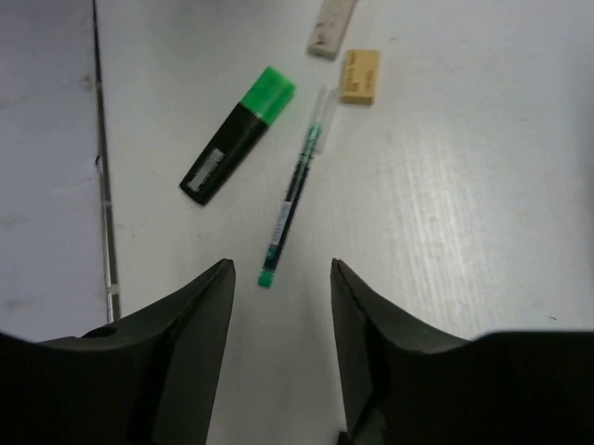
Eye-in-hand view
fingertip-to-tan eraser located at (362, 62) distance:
0.16 m
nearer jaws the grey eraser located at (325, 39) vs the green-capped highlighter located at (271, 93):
The green-capped highlighter
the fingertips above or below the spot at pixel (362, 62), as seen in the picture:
Below
